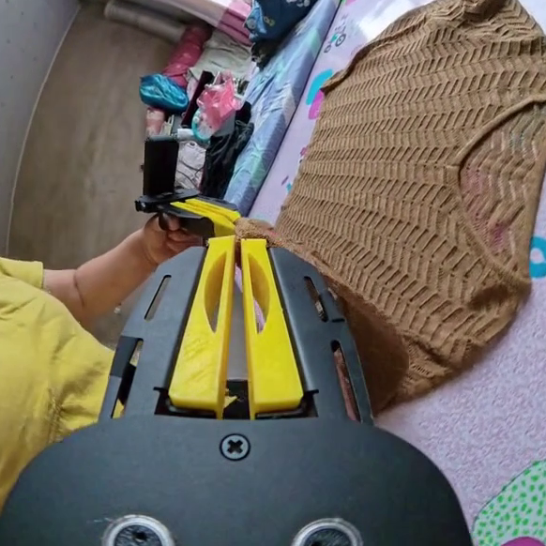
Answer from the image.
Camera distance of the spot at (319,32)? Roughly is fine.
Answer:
26 inches
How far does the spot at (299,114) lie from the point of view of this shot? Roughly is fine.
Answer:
28 inches
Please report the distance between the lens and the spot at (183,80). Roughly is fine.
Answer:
71 inches
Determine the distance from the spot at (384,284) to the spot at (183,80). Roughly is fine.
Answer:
94 inches
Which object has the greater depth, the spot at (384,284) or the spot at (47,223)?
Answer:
the spot at (47,223)
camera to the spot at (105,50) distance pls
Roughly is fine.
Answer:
62 inches
